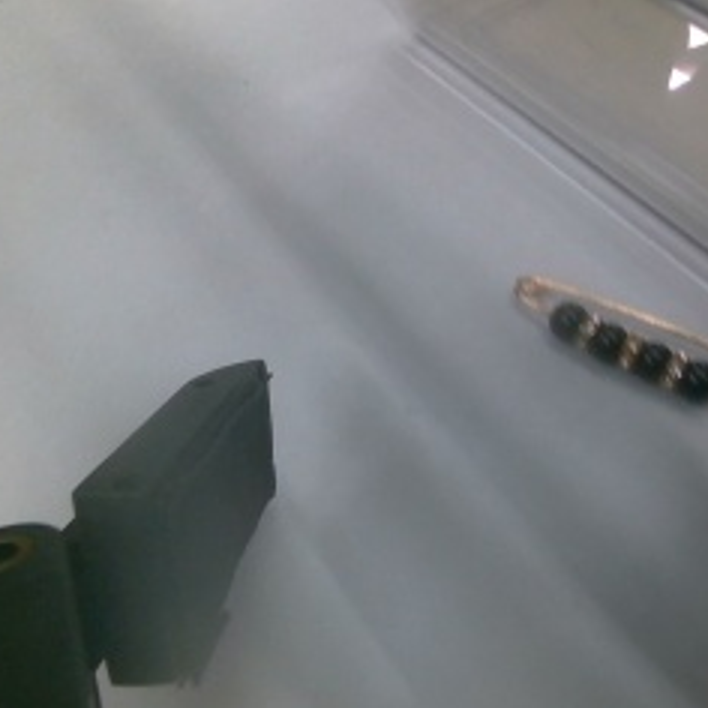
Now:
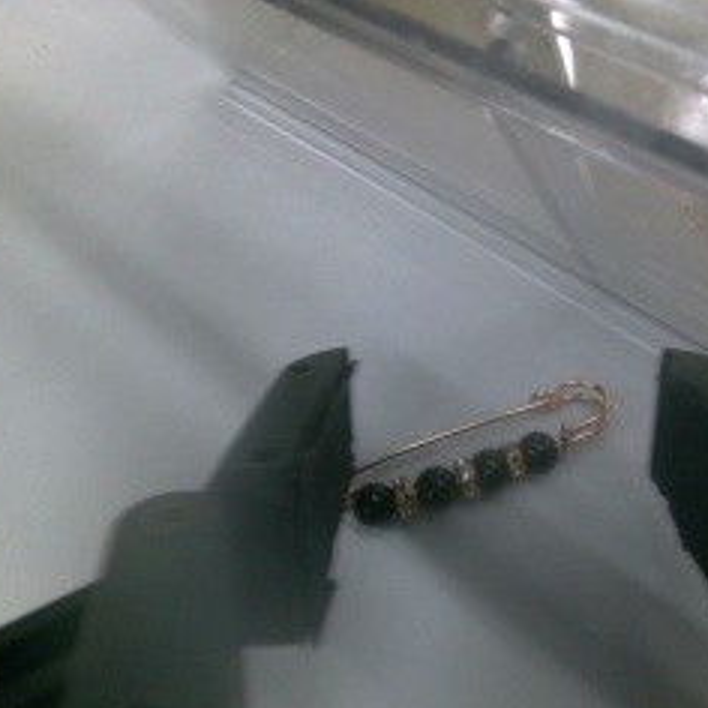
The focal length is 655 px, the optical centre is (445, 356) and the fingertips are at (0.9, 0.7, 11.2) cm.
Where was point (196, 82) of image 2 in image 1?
[380, 35]
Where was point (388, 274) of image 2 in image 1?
[557, 261]
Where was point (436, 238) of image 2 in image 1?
[614, 233]
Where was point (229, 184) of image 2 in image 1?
[403, 144]
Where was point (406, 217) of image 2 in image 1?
[585, 206]
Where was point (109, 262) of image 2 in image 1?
[275, 204]
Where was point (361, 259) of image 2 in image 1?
[531, 242]
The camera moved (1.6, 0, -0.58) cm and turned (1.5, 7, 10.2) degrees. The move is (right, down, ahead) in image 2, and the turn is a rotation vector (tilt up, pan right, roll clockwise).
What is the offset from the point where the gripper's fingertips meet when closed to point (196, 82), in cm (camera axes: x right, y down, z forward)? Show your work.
Same point in image 1: (380, 35)
Lens distortion: small
Without the rotation = (380, 35) rotated by (-1.5, -7, -10.2) degrees = (244, 72)
Parallax in x = 244 - 196 = 48 px
Pixels from centre = 244 - 445 = -201 px
Depth = (focal length * move right - pixels from centre * move ahead) / parallax = (655 * 1.6 - (-201) * (-0.58)) / 48 = (1048 - 116.58) / 48 = 931.42 / 48 = 19.4 cm
Right of the camera ~ -7.5 cm
Down from the camera ~ -8.2 cm
From the fingertips = (right, down, depth) - fingertips = (-7.5, -8.2, 19.4) - (0.9, 0.7, 11.2) = (-8.4, -8.9, 8.2) cm
Would the fingertips close on that exact spot? no
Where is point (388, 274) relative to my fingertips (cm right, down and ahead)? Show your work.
Same point in image 1: (557, 261)
Lens distortion: small
Without the rotation = (557, 261) rotated by (-1.5, -7, -10.2) degrees = (459, 268)
Parallax in x = 459 - 388 = 71 px
Pixels from centre = 459 - 445 = 14 px
Depth = (focal length * move right - pixels from centre * move ahead) / parallax = (655 * 1.6 - 14 * (-0.58)) / 71 = (1048 - (-8.12)) / 71 = 1056.12 / 71 = 14.9 cm
Right of the camera = (x - centre x) * depth / focal length = (388 - 445) * 14.9 / 655 = -1.3 cm
Down from the camera = (y - centre y) * depth / focal length = (274 - 356) * 14.9 / 655 = -1.9 cm
From the fingertips = (right, down, depth) - fingertips = (-1.3, -1.9, 14.9) - (0.9, 0.7, 11.2) = (-2.2, -2.6, 3.7) cm
Would the fingertips close on that exact spot? no
